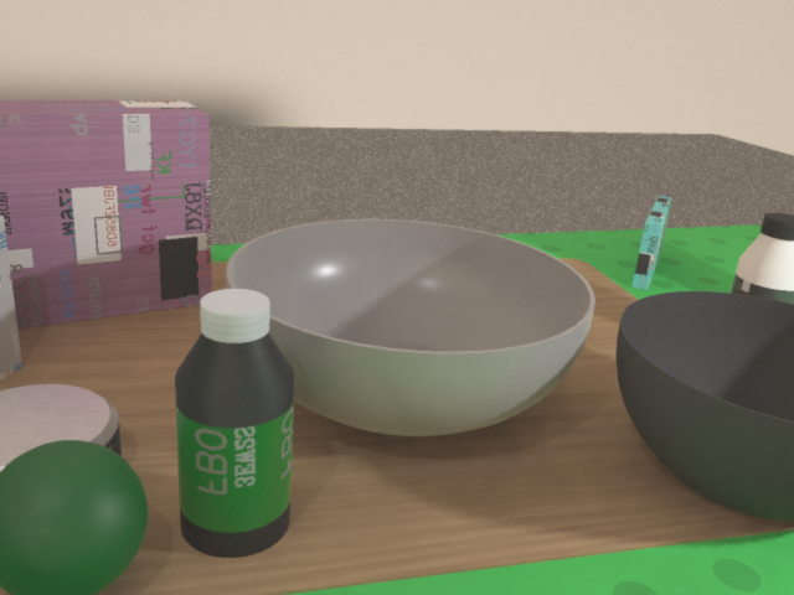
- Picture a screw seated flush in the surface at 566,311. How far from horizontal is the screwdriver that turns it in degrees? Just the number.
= 13
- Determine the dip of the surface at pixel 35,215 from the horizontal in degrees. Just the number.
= 90
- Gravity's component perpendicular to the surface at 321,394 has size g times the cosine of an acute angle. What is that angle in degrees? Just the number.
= 67
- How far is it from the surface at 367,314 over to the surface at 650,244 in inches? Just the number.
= 12.2
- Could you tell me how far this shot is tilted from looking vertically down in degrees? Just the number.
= 68
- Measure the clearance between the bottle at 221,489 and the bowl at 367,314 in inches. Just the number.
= 0.9
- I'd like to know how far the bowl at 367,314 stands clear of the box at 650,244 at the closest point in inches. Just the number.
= 8.7
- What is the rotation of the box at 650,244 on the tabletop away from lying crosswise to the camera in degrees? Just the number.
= 66
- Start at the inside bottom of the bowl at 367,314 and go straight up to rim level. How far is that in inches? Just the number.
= 3.1
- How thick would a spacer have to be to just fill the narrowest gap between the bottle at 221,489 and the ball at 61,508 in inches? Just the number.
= 0.7
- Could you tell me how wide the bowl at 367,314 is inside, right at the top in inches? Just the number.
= 8.8
